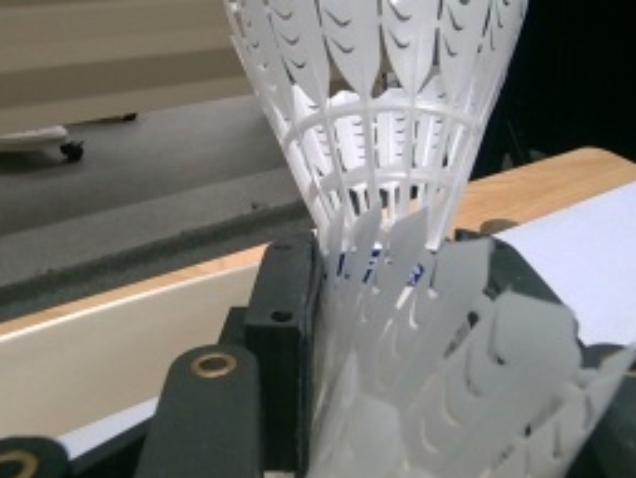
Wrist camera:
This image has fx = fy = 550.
Q1. What is the distance between the camera and the spot at column 197, row 74? (Unit: metres)
A1. About 1.35 m

Q2. Range to the spot at column 546, row 26? (Unit: metres)
A2. About 1.34 m

Q3. What depth does the camera see the spot at column 16, row 74 at? (Unit: metres)
A3. About 1.13 m

Q4. Which one is closer to the lens, the spot at column 597, row 94 or the spot at column 41, row 79, in this image?
A4. The spot at column 41, row 79

Q5. Where along the depth axis is the spot at column 66, row 94, counting from the camera? (Unit: metres)
A5. About 1.21 m

Q6. how far apart the spot at column 59, row 212 and the spot at column 197, row 74
(Unit: metres)
A6. About 0.54 m

Q7. Camera distance of the spot at column 59, row 212? (Unit: metres)
A7. About 1.48 m

